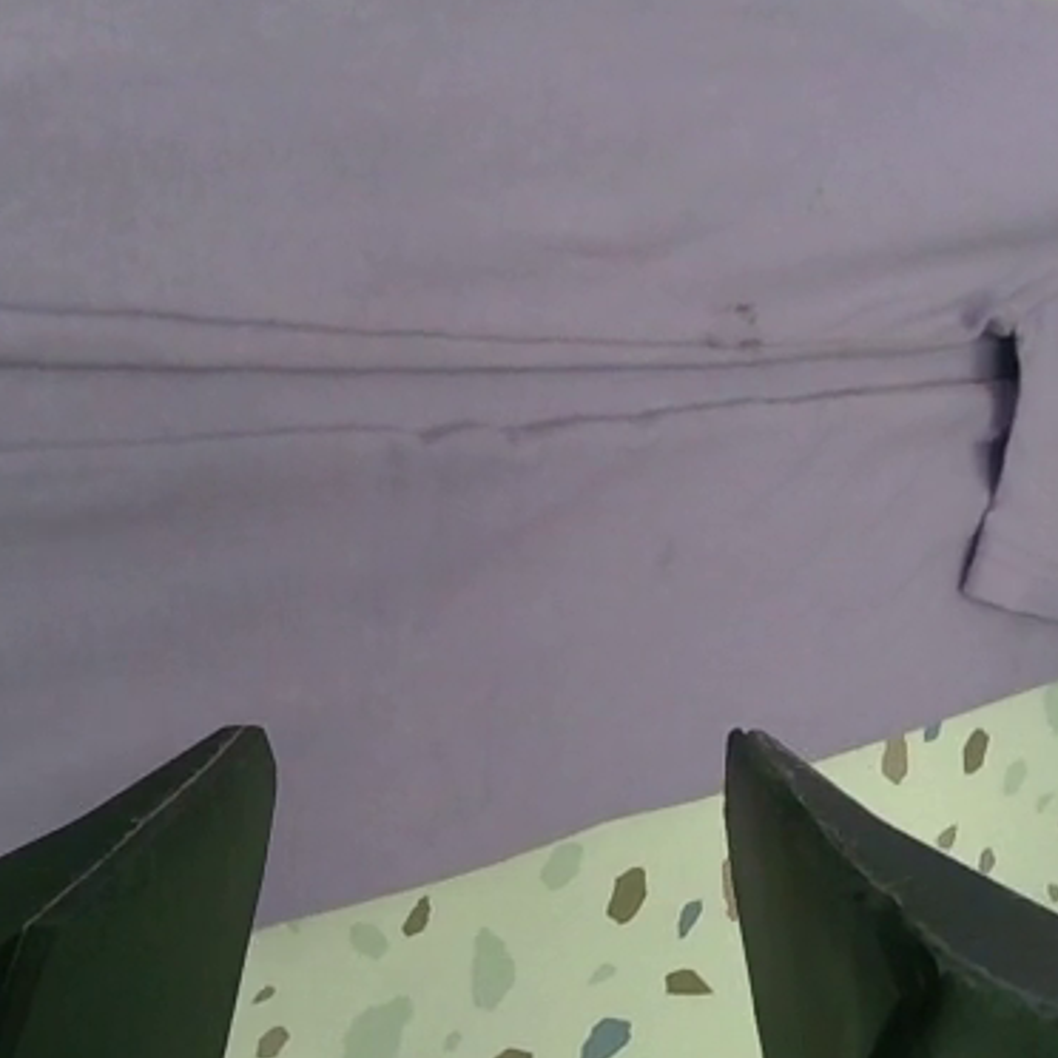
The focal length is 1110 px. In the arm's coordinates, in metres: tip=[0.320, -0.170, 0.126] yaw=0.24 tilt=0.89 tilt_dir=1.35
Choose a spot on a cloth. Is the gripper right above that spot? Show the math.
Cloth: at (484, 337)
Spot straight below the gripper: (258, 641)
Offset right in the image ≈ 0.056 m
Offset up in the image ≈ 0.072 m
Image right, in the arm's axes = (cos(yaw), sin(yaw)) = (cos(0.24), sin(0.24)) = (0.971, 0.238)
Image up, in the arm's axes = (-sin(yaw), cos(yaw)) = (-0.238, 0.971)
Move = offset right * image right + offset up * image up = 0.056 * (0.971, 0.238) + 0.072 * (-0.238, 0.971) = (0.037, 0.083) m
New position = tip + move = (0.320, -0.170) + (0.037, 0.083) = (0.357, -0.087) m
Length of the move = sqrt(0.037^2 + 0.083^2) = 0.091 m
Lined up (within 0.02 m)? 0.091 >= 0.02, so no
